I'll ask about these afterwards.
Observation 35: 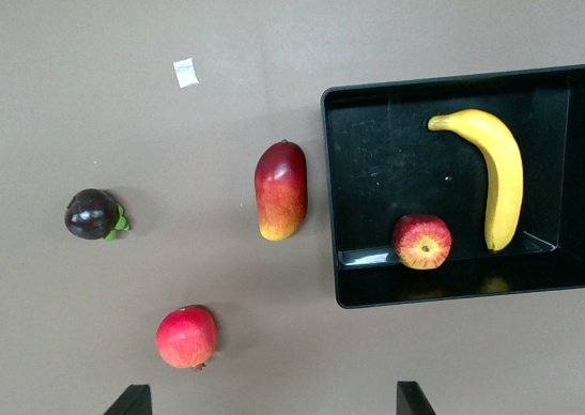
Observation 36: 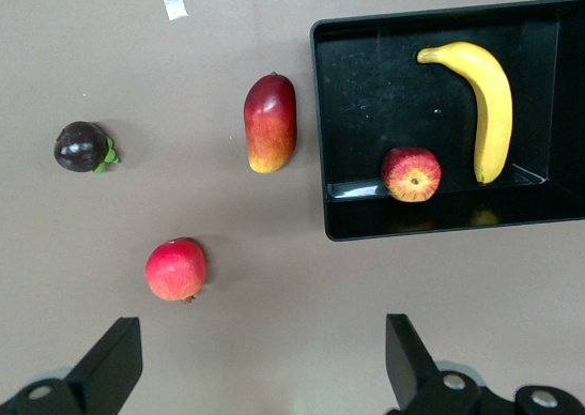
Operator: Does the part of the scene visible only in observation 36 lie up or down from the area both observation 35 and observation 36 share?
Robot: down
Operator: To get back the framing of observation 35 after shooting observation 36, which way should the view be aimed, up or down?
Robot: up
